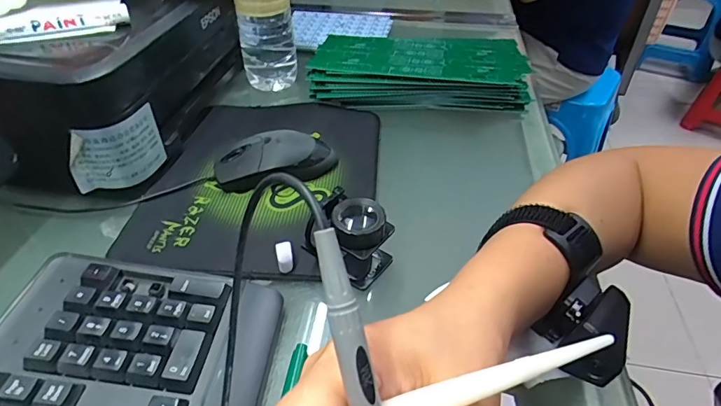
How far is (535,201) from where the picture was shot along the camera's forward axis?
0.28m

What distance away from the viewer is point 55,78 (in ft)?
1.10

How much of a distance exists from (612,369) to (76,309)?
1.022 feet

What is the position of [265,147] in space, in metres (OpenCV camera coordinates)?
(-0.087, -0.051, 0.416)

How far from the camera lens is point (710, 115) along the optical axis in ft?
5.63

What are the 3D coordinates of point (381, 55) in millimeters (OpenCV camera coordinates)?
(26, -176, 544)

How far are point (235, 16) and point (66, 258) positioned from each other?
1.100ft

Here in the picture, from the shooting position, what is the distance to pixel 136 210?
402mm

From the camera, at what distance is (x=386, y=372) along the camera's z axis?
152 millimetres

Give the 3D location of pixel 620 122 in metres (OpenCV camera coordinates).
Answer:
(1.079, -0.336, 1.885)

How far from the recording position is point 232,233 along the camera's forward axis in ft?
1.25

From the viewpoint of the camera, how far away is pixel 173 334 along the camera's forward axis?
0.27m

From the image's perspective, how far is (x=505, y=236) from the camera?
256mm

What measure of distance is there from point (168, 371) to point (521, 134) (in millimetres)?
420

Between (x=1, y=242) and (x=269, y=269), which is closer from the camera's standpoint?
(x=269, y=269)

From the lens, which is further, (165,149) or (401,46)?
(401,46)

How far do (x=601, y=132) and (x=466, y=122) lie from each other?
932 mm

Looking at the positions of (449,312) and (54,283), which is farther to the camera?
(54,283)

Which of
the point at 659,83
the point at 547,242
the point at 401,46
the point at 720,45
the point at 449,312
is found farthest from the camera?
the point at 659,83

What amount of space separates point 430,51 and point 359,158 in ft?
0.59

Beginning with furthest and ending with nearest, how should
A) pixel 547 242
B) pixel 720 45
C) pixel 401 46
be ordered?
pixel 720 45 → pixel 401 46 → pixel 547 242

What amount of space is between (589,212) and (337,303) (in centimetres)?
20.7

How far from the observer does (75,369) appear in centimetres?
25.2
